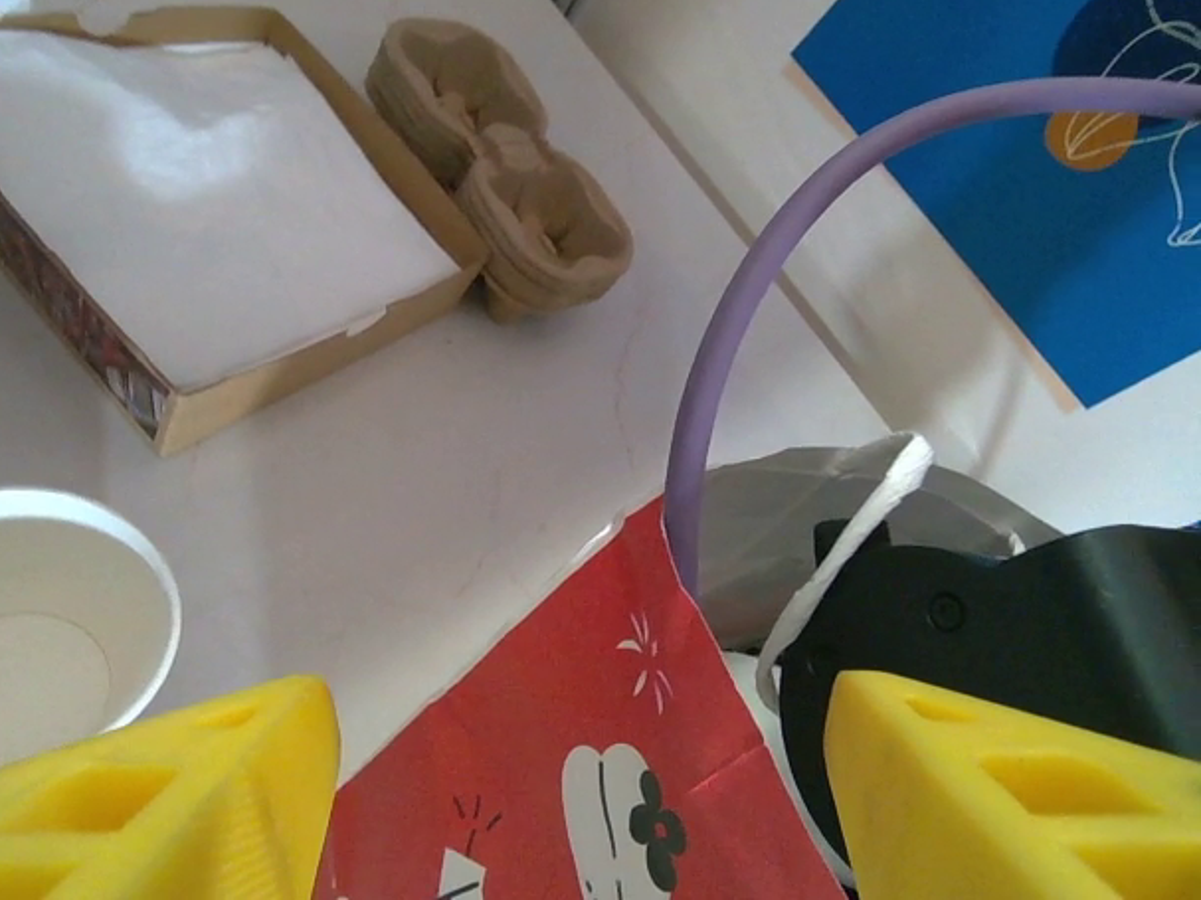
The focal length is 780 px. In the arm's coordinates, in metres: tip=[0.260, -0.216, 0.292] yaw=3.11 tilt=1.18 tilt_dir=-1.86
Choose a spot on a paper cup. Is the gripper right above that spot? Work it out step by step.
Paper cup: at (24, 633)
Where the gripper would land: below the picture
Offset right in the picture ≈ -0.089 m
Offset up in the picture ≈ 0.090 m
Picture right, in the arm's axes = (cos(yaw), sin(yaw)) = (cos(3.11), sin(3.11)) = (-1.000, 0.032)
Picture up, in the arm's axes = (-sin(yaw), cos(yaw)) = (-0.032, -1.000)
Move = offset right * picture right + offset up * picture up = -0.089 * (-1.000, 0.032) + 0.090 * (-0.032, -1.000) = (0.086, -0.093) m
Target = tip + move = (0.260, -0.216) + (0.086, -0.093) = (0.346, -0.309) m
Distance to move = sqrt(0.086^2 + (-0.093)^2) = 0.127 m
Lined up (within 0.02 m)? 0.127 >= 0.02, so no
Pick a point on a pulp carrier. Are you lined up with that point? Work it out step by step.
Pulp carrier: at (499, 177)
Where the gripper would land: below the picture
Offset right in the picture ≈ 0.061 m
Offset up in the picture ≈ 0.396 m
Picture right, in the arm's axes = (cos(yaw), sin(yaw)) = (cos(3.11), sin(3.11)) = (-1.000, 0.032)
Picture up, in the arm's axes = (-sin(yaw), cos(yaw)) = (-0.032, -1.000)
Move = offset right * picture right + offset up * picture up = 0.061 * (-1.000, 0.032) + 0.396 * (-0.032, -1.000) = (-0.074, -0.394) m
Target = tip + move = (0.260, -0.216) + (-0.074, -0.394) = (0.186, -0.610) m
Distance to move = sqrt((-0.074)^2 + (-0.394)^2) = 0.401 m
Lined up (within 0.02 m)? 0.401 >= 0.02, so no
